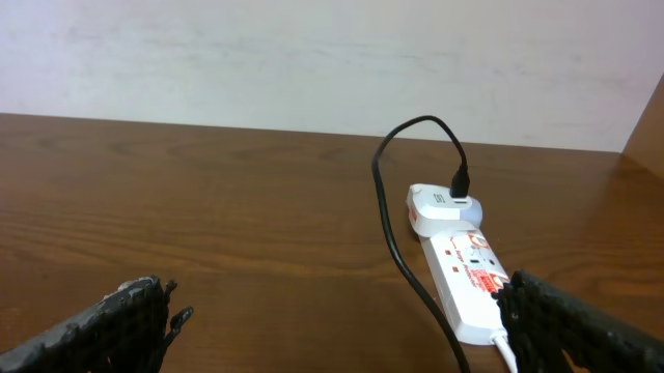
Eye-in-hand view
Checking alignment with the socket located at (468, 280): does the arm go left or right?
a) left
b) right
b) right
Say how far the tool tip is from the white adapter located at (441, 203).
a) 27.8 centimeters
b) 14.6 centimeters
a) 27.8 centimeters
Along the gripper's pointing direction, would the socket located at (468, 280) lie beyond a 20 centimeters advance?
a) Yes
b) No
b) No
